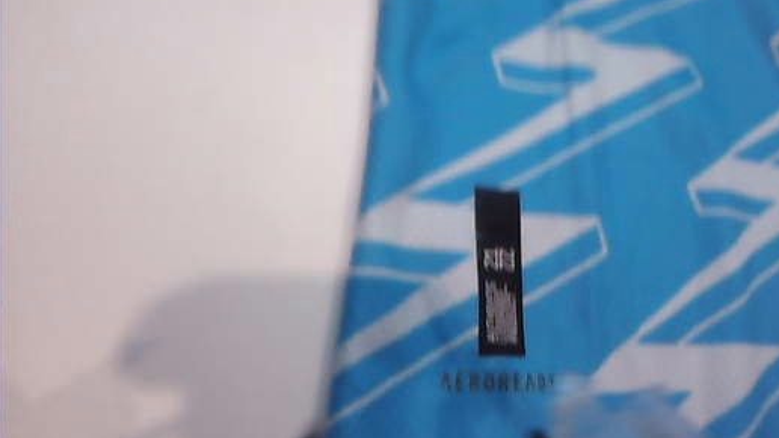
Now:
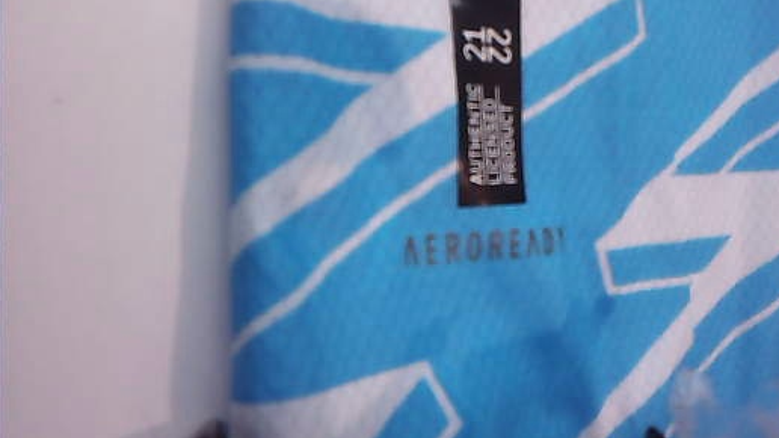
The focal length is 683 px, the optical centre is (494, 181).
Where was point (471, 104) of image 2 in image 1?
[488, 294]
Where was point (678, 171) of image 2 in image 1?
[642, 341]
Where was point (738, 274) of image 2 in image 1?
[700, 422]
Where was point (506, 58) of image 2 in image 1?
[511, 266]
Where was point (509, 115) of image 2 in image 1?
[513, 300]
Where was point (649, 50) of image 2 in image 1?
[613, 260]
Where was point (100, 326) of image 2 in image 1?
[278, 411]
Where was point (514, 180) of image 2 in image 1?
[516, 341]
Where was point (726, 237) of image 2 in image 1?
[688, 393]
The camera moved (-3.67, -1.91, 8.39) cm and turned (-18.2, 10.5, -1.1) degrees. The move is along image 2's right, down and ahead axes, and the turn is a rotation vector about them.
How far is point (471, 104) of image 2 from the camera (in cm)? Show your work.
Match in image 1: (488, 294)
Lens distortion: small
Without the rotation = (488, 294) rotated by (18.2, -10.5, 1.1) degrees = (360, 73)
Parallax in x = 360 - 471 = -111 px
Pixels from centre = 360 - 494 = -134 px
Depth = (focal length * move right - pixels from centre * move ahead) / parallax = (683 * (-3.67) - (-134) * 8.39) / (-111) = (-2506.61 - (-1124.26)) / (-111) = -1382.35 / (-111) = 12.5 cm
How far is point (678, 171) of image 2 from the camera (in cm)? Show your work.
Match in image 1: (642, 341)
Lens distortion: small
Without the rotation = (642, 341) rotated by (18.2, -10.5, 1.1) degrees = (511, 121)
Parallax in x = 511 - 678 = -167 px
Pixels from centre = 511 - 494 = 17 px
Depth = (focal length * move right - pixels from centre * move ahead) / parallax = (683 * (-3.67) - 17 * 8.39) / (-167) = (-2506.61 - 142.63) / (-167) = -2649.24 / (-167) = 15.9 cm
